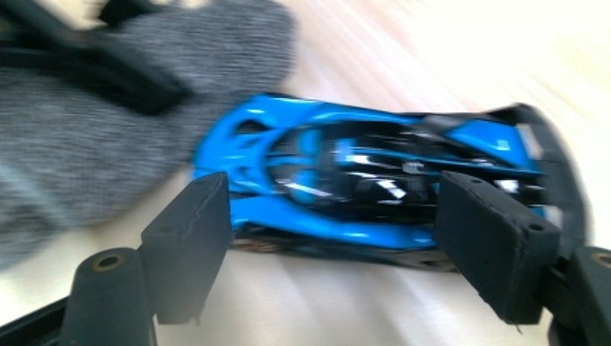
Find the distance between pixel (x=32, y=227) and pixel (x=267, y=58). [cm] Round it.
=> About 12 centimeters.
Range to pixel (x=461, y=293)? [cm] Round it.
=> About 13 centimeters.
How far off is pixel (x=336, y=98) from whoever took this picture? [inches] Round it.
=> About 7 inches.
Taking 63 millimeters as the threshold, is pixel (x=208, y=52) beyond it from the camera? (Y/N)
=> Y.
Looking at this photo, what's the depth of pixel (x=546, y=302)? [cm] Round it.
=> About 6 centimeters.
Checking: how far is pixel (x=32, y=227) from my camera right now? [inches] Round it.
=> About 5 inches.
